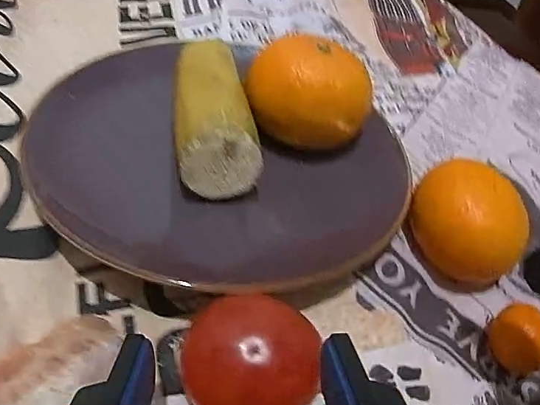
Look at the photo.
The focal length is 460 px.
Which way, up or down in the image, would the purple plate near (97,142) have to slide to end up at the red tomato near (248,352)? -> Down
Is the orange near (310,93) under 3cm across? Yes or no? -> No
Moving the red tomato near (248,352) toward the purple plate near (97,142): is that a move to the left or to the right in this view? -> Left
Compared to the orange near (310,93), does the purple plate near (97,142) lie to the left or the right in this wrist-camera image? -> Left
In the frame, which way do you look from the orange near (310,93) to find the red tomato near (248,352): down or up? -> Down
